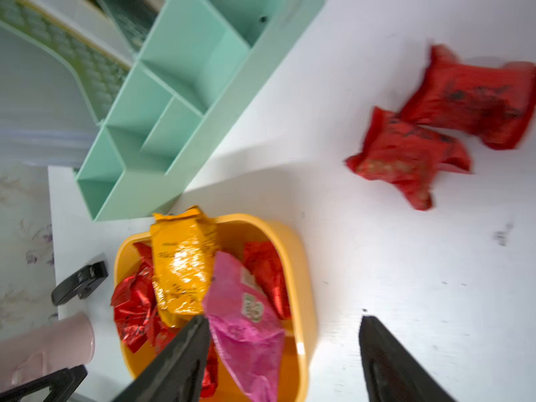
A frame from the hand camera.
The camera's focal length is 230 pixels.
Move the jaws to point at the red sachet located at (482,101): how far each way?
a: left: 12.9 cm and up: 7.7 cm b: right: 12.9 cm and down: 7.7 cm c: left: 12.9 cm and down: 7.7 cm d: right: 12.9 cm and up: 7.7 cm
d

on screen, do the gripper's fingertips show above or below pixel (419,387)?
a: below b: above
b

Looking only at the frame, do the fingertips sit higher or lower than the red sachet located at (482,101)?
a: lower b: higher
a

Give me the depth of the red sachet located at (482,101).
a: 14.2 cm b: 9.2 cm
a

